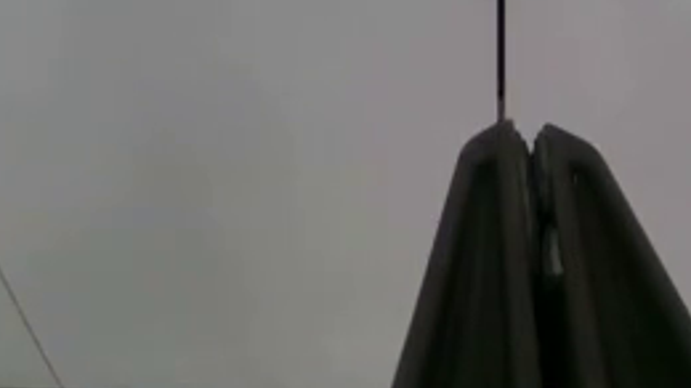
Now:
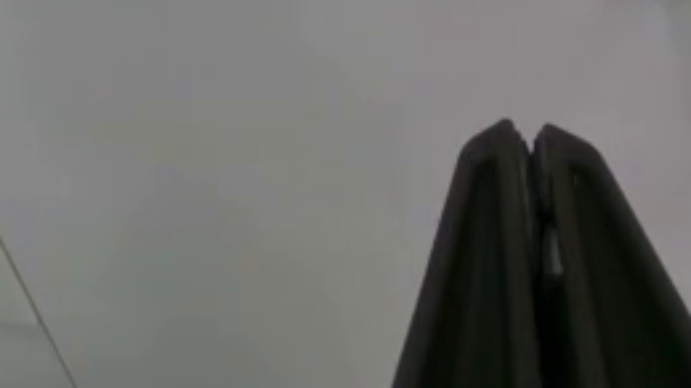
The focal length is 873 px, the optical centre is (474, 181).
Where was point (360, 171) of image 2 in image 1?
[217, 28]
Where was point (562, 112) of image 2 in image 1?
out of view
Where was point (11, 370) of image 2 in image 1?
out of view
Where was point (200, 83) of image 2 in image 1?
out of view
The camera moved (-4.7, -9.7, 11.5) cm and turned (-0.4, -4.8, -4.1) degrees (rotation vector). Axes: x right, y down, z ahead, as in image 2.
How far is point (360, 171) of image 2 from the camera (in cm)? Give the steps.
Same point in image 1: (217, 28)
Lens distortion: small
Corrected for the turn = (217, 28) rotated by (0.4, 4.8, 4.1) degrees = (306, 10)
Parallax in y = 10 - 171 = -161 px
Pixels from centre = 10 - 181 = -171 px
Depth = (focal length × move down - pixels from centre × move ahead) / parallax = (873 × (-9.7) - (-171) × 11.5) / (-161) = (-8468.1 - (-1966.5)) / (-161) = -6501.6 / (-161) = 40.4 cm
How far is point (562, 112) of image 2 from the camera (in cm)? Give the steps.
Same point in image 1: out of view, so can't triangulate
Depth ≈ 35.5 cm
